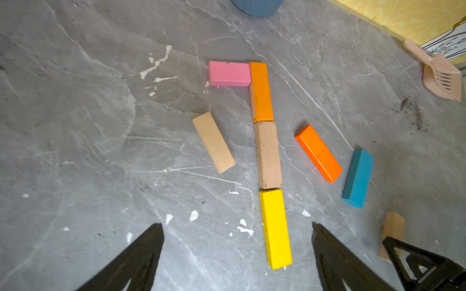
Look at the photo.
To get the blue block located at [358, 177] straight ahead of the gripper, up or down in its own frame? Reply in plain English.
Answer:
In the gripper's frame, pointing straight at the blue block located at [358, 177] requires the gripper to move down.
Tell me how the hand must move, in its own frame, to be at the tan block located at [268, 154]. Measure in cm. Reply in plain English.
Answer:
Using the gripper's own axes, the move from the fingertips to the tan block located at [268, 154] is 4.8 cm to the right, 3.3 cm down and 13.5 cm forward.
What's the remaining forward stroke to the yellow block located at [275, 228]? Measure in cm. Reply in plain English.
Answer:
The gripper's remaining advance to be level with the yellow block located at [275, 228] is 8.1 cm.
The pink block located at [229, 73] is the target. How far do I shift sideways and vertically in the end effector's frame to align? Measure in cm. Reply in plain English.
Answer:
In the end effector's frame, pointing the fingers straight at the pink block located at [229, 73] calls for a shift of 0.7 cm to the left and 6.3 cm up.
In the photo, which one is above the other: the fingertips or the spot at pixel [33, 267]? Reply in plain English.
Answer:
In the photo, the fingertips are above the spot at pixel [33, 267].
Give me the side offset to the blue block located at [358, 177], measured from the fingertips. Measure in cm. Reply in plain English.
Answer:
Laterally, the blue block located at [358, 177] lies away from the gripper tips by 20.5 cm to the right.
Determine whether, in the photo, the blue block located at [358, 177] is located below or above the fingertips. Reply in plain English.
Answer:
The blue block located at [358, 177] appears above the fingertips in the photo.
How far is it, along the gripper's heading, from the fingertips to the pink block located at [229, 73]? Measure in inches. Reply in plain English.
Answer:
The along-axis distance from the fingertips to the pink block located at [229, 73] works out to 7.3 in.
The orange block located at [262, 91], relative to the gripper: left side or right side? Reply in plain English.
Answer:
To grasp the orange block located at [262, 91], the jaws have to slide right.
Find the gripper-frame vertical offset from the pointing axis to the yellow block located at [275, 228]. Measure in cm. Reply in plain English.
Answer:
The TCP, moving up or down in the tool frame to center on the yellow block located at [275, 228], needs to go 10.6 cm down.
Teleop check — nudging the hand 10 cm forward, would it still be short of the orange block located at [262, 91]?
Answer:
Yes
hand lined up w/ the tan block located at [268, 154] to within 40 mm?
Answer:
No
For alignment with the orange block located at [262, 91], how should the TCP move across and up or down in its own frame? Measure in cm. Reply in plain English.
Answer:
In the gripper's frame, pointing the fingers straight at the orange block located at [262, 91] calls for a shift of 4.2 cm to the right and 3.9 cm up.
